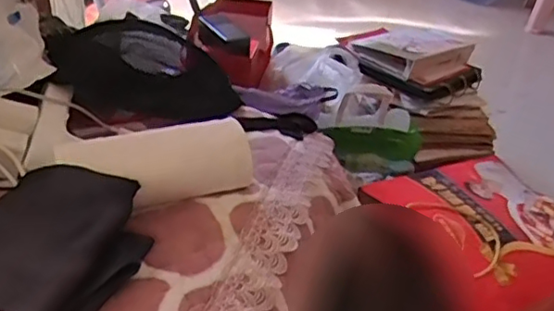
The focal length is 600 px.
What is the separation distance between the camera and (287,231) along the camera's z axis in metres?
0.614

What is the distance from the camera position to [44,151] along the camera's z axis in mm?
576

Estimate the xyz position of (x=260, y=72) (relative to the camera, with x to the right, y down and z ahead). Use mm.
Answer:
(-29, -148, 1080)

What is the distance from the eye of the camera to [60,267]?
1.618ft

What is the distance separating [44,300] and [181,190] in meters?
0.179

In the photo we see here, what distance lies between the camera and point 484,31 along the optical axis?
6.605ft

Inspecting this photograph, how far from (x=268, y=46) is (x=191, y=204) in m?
0.609

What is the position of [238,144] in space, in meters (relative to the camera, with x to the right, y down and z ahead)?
(-0.040, -0.011, 0.622)

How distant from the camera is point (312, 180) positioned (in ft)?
2.270

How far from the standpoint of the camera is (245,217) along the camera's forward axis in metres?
0.611

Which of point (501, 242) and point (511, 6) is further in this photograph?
point (511, 6)

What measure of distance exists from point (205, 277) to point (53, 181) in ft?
0.514

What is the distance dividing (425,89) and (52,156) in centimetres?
73.6

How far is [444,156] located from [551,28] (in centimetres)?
133.4

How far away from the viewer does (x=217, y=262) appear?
22.10 inches

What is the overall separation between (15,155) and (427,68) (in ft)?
2.452

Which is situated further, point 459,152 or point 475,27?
point 475,27

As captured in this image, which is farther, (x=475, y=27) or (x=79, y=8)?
(x=475, y=27)

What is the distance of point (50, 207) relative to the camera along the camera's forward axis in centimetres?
51.6

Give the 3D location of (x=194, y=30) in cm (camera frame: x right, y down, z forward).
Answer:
(-14.9, -22.6, 108.8)

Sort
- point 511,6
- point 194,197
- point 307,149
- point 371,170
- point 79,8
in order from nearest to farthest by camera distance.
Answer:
point 194,197 → point 307,149 → point 371,170 → point 79,8 → point 511,6

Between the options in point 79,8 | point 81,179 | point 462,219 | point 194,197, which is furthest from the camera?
point 79,8

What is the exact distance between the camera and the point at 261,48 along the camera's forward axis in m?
1.104
